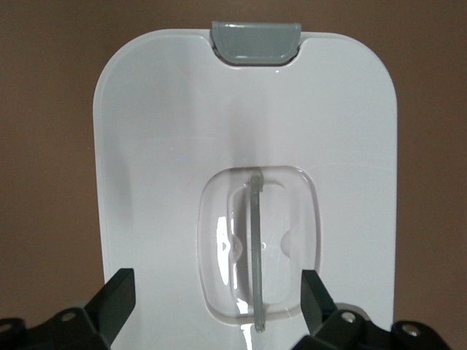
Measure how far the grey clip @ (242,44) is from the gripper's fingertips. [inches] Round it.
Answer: 6
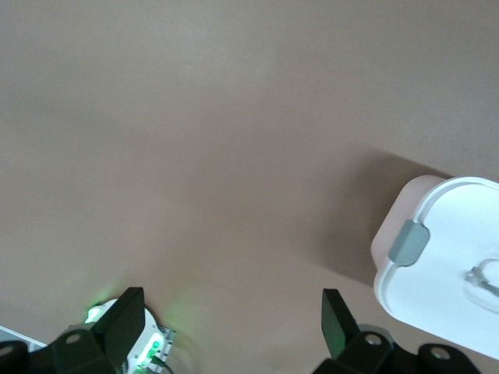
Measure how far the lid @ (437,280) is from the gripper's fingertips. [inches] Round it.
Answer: 15
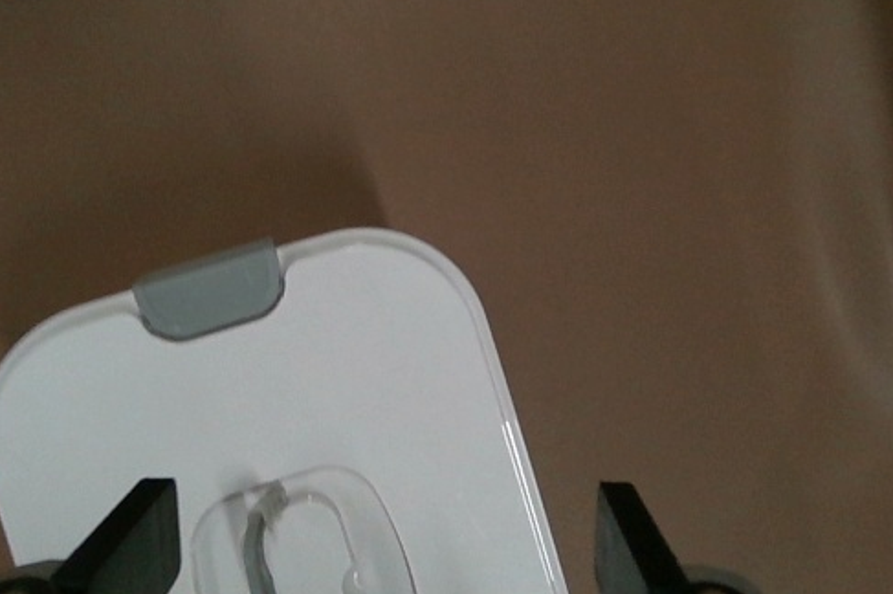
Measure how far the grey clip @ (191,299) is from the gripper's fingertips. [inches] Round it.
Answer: 7
